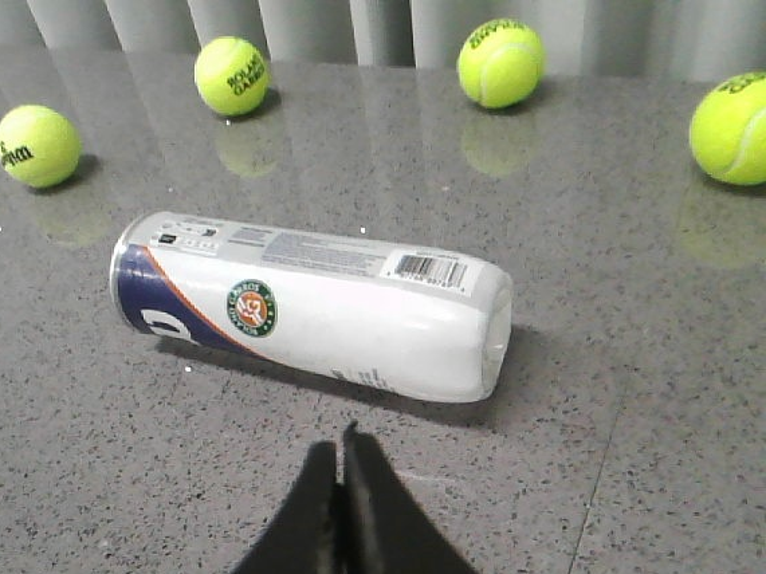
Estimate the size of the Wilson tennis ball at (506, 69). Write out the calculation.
True size ≈ 6.5 cm
Endpoints: (471, 34), (530, 92)
Apparent size = √((530 − 471)² + (92 − 34)²) = 83 px
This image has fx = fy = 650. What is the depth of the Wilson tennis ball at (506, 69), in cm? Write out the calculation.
Depth = focal length × true size ÷ apparent size = 650 × 6.5 ÷ 83 = 50.9 cm
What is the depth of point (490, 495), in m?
0.28
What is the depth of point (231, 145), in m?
0.59
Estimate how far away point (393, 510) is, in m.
0.09
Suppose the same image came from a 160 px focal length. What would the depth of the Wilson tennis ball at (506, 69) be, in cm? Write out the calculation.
Depth = focal length × true size ÷ apparent size = 160 × 6.5 ÷ 83 = 12.5 cm
